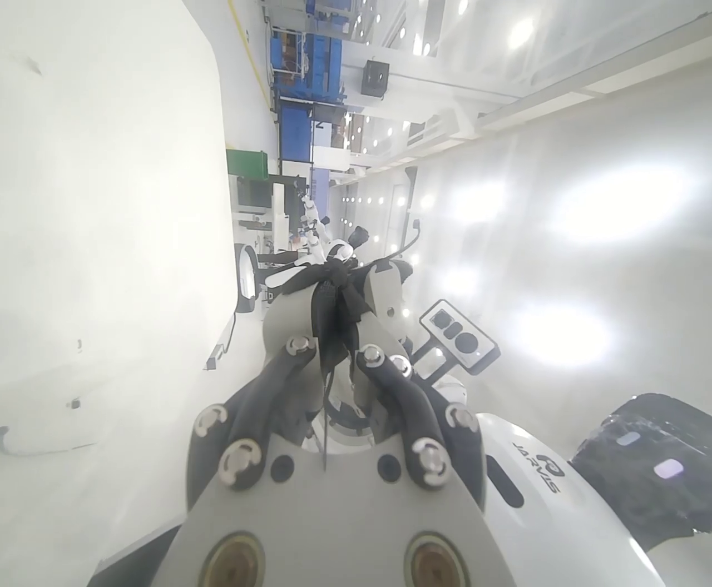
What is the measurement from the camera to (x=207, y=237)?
0.499 meters

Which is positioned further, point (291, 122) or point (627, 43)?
point (291, 122)

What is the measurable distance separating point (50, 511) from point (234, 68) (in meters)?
3.863

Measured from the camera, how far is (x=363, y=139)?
6.130 m

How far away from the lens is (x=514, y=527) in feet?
1.027

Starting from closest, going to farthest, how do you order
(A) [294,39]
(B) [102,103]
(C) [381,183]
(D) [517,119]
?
1. (B) [102,103]
2. (D) [517,119]
3. (A) [294,39]
4. (C) [381,183]

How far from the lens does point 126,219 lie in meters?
0.269

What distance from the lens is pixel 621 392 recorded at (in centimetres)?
294.5

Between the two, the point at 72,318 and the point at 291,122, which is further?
the point at 291,122

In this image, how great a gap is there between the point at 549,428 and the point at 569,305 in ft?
6.113

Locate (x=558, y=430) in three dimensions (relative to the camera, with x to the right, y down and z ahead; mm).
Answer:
(3097, 2000, 3566)

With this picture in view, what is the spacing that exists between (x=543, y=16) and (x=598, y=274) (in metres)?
3.492

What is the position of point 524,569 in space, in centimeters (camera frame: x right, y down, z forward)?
(21.0, 32.0, 28.5)

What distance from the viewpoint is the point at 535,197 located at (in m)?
3.585

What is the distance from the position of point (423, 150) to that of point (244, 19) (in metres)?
3.649

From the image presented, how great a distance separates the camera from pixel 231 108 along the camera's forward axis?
2.767 m

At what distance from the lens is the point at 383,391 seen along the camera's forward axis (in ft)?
0.275

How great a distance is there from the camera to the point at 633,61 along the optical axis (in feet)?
8.042

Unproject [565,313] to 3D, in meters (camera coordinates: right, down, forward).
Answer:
(3.026, 0.296, 3.363)

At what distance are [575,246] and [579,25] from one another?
260.0 centimetres

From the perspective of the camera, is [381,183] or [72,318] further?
[381,183]

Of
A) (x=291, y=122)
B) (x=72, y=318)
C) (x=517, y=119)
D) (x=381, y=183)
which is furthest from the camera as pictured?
(x=381, y=183)

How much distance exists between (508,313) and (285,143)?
17.907 ft
